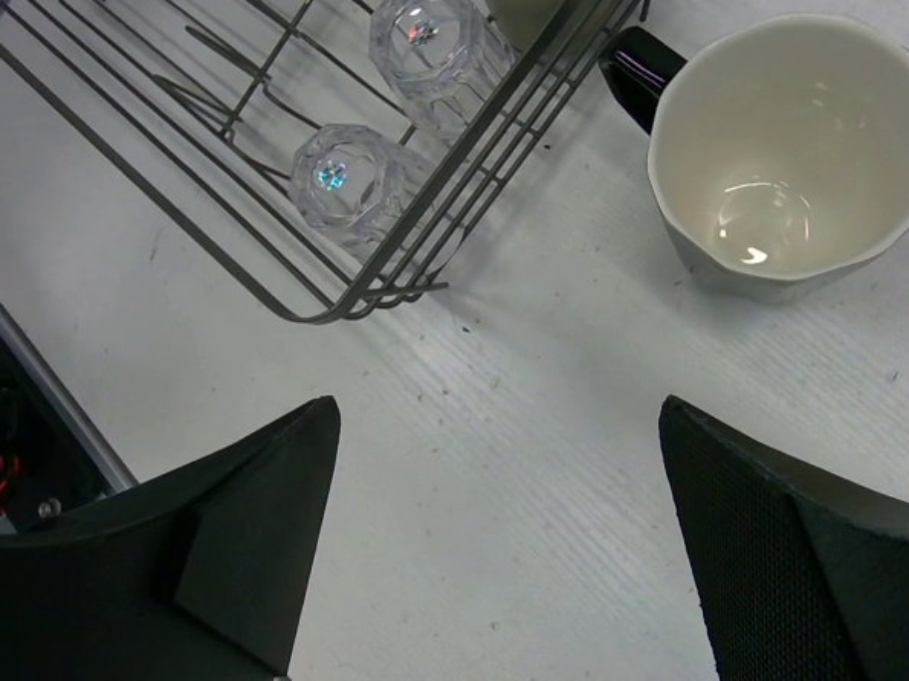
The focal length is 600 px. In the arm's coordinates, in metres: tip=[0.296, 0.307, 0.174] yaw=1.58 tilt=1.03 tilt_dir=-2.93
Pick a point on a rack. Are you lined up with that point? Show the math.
Rack: pixel (222, 78)
Where the gripper would land, going straight down: (599, 396)
Offset right in the image ≈ -0.241 m
Offset up in the image ≈ 0.208 m
Image right, in the arm's axes = (cos(yaw), sin(yaw)) = (cos(1.58), sin(1.58)) = (-0.009, 1.000)
Image up, in the arm's axes = (-sin(yaw), cos(yaw)) = (-1.000, -0.009)
Move = offset right × image right + offset up × image up = -0.241 × (-0.009, 1.000) + 0.208 × (-1.000, -0.009) = (-0.206, -0.243) m
Target = tip + move = (0.296, 0.307) + (-0.206, -0.243) = (0.090, 0.064) m
Length of the move = √((-0.206)² + (-0.243)²) = 0.319 m
Lined up (within 0.02 m)? 0.319 ≥ 0.02, so no
